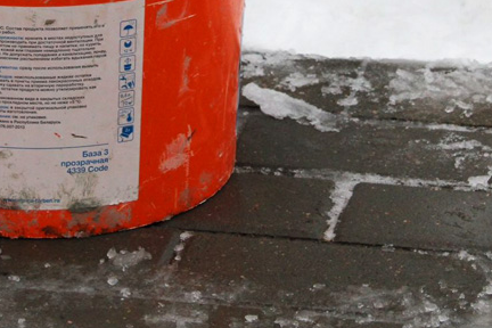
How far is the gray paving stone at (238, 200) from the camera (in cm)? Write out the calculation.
Endpoints: (172, 218), (325, 227)
Real size ≈ 25.1 cm
Size in pixels = √((325 − 172)² + (227 − 218)²) = 153 px
Focal length ≈ 1430 px
Depth = focal length × real size ÷ size in pixels = 1430 × 25.1 ÷ 153 = 234.6 cm
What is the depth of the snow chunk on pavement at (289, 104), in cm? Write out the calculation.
Endpoints: (241, 91), (337, 123)
Real size ≈ 18.7 cm
Size in pixels = √((337 − 241)² + (123 − 91)²) = 101 px
Depth = focal length × real size ÷ size in pixels = 1430 × 18.7 ÷ 101 = 264.8 cm
